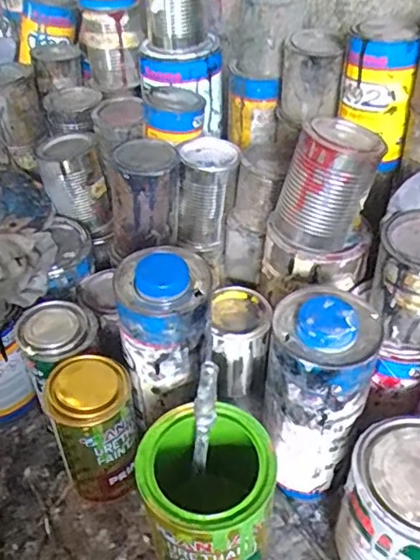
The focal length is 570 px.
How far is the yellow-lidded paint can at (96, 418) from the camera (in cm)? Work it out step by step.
Opposite edges: (81, 355), (103, 501)
True size ≈ 13.4 cm
Apparent size = √((103 − 81)² + (501 − 355)²) = 148 px
Depth = focal length × true size ÷ apparent size = 570 × 13.4 ÷ 148 = 51.6 cm
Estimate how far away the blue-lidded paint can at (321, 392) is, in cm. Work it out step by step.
Opposite edges: (335, 288), (293, 498)
True size ≈ 18.4 cm
Apparent size = √((335 − 293)² + (498 − 288)²) = 214 px
Depth = focal length × true size ÷ apparent size = 570 × 18.4 ÷ 214 = 49.0 cm
